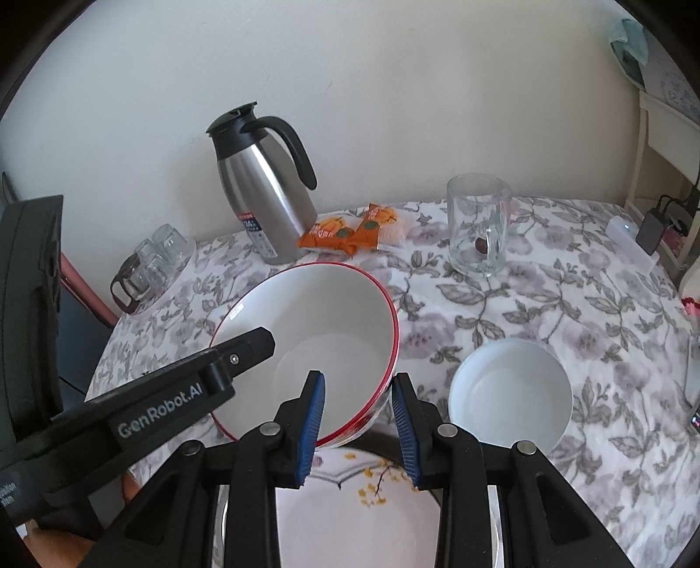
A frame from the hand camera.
- As seen in the photo, which lies farther from the camera: the spot at pixel x=414, y=372 or the spot at pixel x=289, y=483?
- The spot at pixel x=414, y=372 is farther.
- What's the distance from my viewpoint to the spot at pixel x=155, y=189 (centimeters)?
- Estimated at 51.8 cm.
- Camera-wise, the spot at pixel x=279, y=289 or the spot at pixel x=289, y=247, which is closer?
- That's the spot at pixel x=279, y=289.
- depth check: the spot at pixel x=412, y=292 vs the spot at pixel x=385, y=185, which is farther
- It would be the spot at pixel x=385, y=185.
- Find the distance between the spot at pixel x=155, y=189 and the spot at pixel x=279, y=289. [centimeters]
- About 66.3 cm, straight-line.
